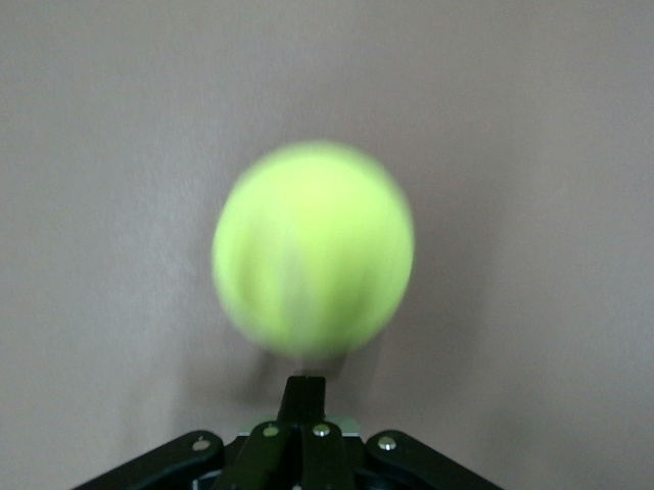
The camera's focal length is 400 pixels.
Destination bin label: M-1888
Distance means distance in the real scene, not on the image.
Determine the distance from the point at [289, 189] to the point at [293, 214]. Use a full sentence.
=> Taking depth into account, the point at [289, 189] and the point at [293, 214] are 10 mm apart.
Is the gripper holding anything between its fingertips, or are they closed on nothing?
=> The fingertips are together and don't appear to be holding anything.
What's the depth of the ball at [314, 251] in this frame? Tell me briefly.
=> The ball at [314, 251] sits 152 mm from the camera.
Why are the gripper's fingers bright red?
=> They aren't red; they're black.
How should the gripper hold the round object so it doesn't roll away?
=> Grip it gently from opposite sides.
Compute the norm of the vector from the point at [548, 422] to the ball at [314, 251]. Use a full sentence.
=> Measured point to point, the point at [548, 422] and the ball at [314, 251] are 128 mm apart.
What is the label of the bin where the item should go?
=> The item should go in the bin labelled M-1888.
